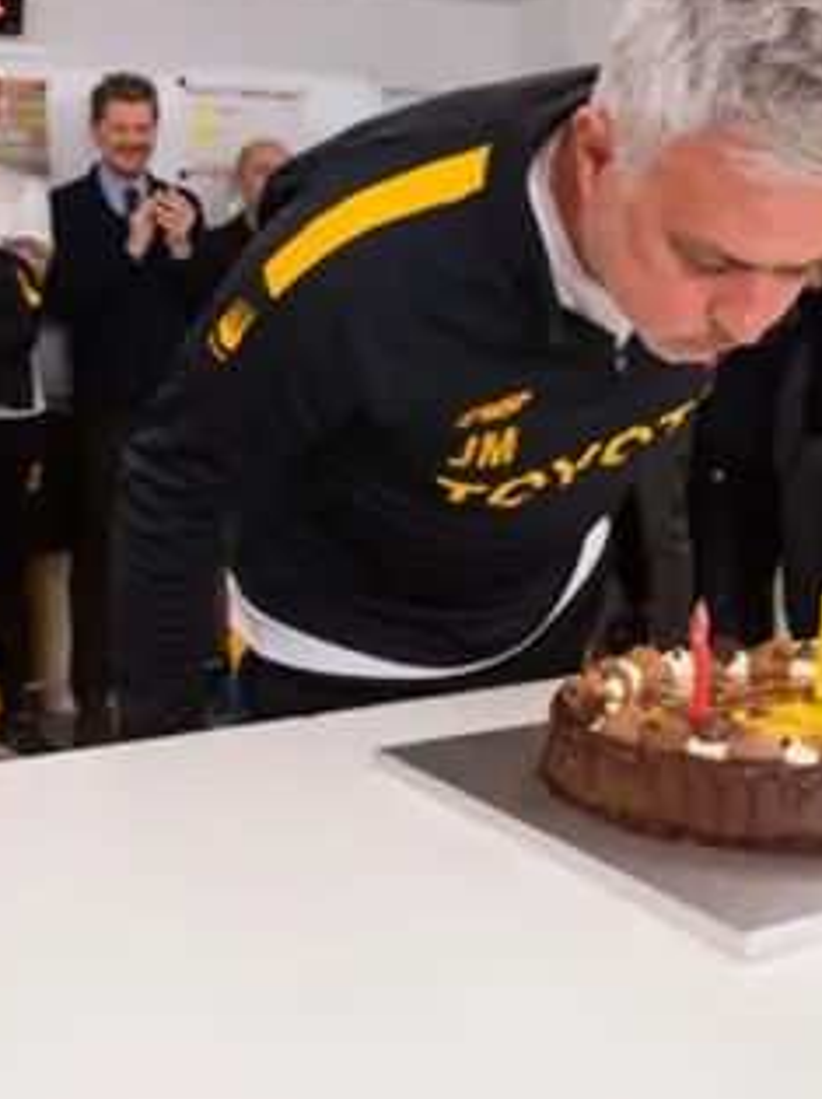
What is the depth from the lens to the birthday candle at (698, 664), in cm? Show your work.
Opposite edges: (702, 602), (699, 726)
Physical span across the view ~ 8.2 cm
Apparent span = sqrt((702 - 699)**2 + (726 - 602)**2) = 124 px
Focal length ~ 1660 px
Depth = focal length * physical span / apparent span = 1660 * 8.2 / 124 = 109.8 cm
